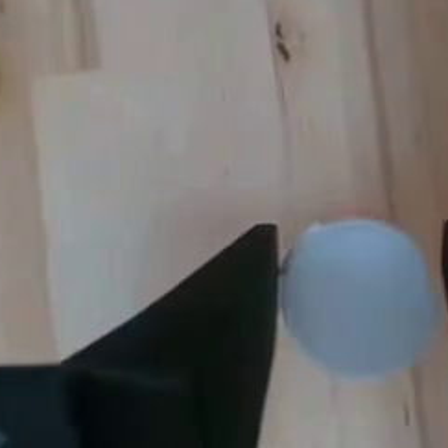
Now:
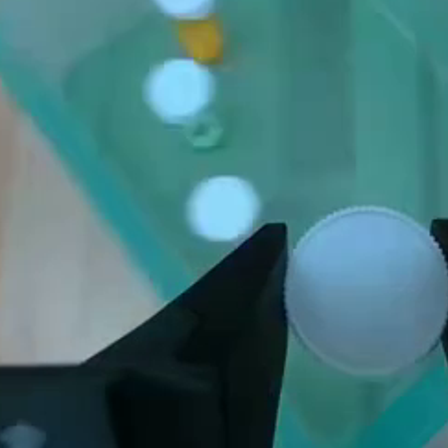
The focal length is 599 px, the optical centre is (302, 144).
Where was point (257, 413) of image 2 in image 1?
on the gripper
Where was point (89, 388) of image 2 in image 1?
on the gripper
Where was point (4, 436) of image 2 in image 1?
on the gripper
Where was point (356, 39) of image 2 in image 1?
out of view
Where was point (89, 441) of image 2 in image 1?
on the gripper
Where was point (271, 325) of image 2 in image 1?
on the gripper
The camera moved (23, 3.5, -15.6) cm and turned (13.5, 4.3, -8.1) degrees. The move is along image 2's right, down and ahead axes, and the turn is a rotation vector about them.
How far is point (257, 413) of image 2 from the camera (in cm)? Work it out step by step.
Same point in image 1: it moves with the camera, so can't triangulate
Estimated depth ~ 7.6 cm
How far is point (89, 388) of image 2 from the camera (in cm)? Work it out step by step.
Same point in image 1: it moves with the camera, so can't triangulate
Estimated depth ~ 3.5 cm
